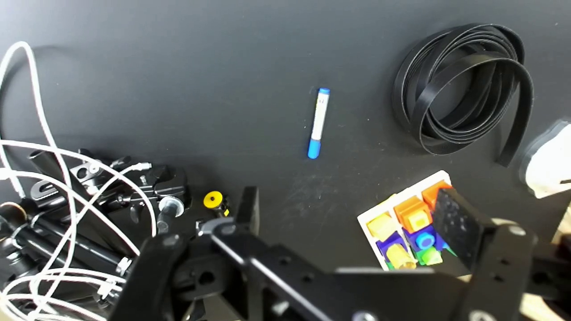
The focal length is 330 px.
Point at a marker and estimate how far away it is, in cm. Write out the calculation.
Pixel: (324, 92)
Opposite edges: (312, 159), (324, 88)
Span in the image = √((324 - 312)² + (159 - 88)²) = 72 px
Actual span ≈ 13.1 cm
Depth = focal length × actual span / span in the image = 330 × 13.1 / 72 = 60.0 cm
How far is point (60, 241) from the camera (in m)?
0.50
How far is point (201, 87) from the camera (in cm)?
51.4
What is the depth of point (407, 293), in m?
0.09
